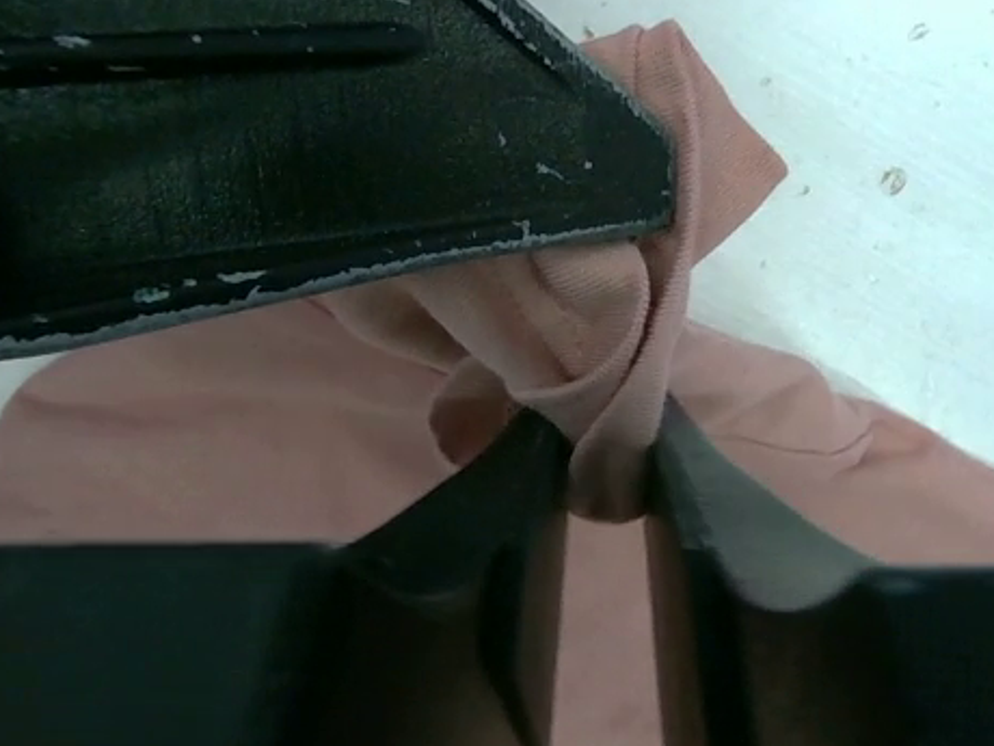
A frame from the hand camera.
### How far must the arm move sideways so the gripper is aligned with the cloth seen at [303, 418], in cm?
Lining my fingers up with the cloth seen at [303, 418] takes a sideways move of 7.8 centimetres left.

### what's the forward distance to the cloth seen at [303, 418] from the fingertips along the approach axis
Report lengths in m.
Counting only the direction the gripper points, the cloth seen at [303, 418] is ahead of the jaw tips by 0.035 metres.

